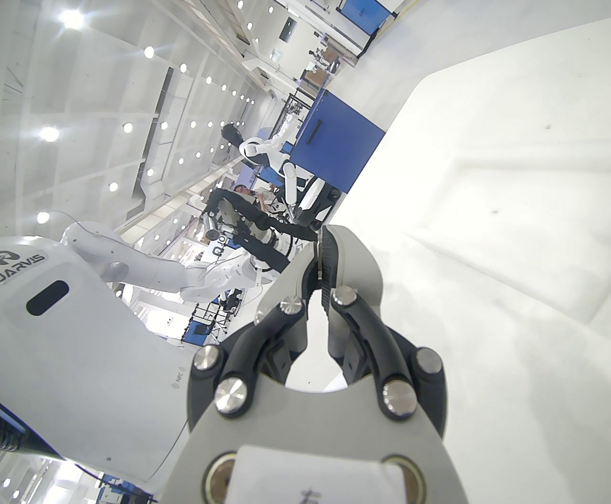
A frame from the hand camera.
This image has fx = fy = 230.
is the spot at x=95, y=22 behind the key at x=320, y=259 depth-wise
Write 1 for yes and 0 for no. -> 1
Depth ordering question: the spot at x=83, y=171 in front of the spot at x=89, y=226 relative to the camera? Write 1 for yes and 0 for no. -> 0
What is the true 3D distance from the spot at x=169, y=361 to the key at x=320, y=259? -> 1.4 ft.
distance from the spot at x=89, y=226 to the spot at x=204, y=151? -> 21.8 ft.
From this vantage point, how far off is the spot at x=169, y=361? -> 1.3 ft.
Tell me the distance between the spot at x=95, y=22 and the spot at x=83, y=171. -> 6.8 ft.
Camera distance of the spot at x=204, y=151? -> 20.5 ft.
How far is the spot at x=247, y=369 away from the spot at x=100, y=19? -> 15.4 ft.
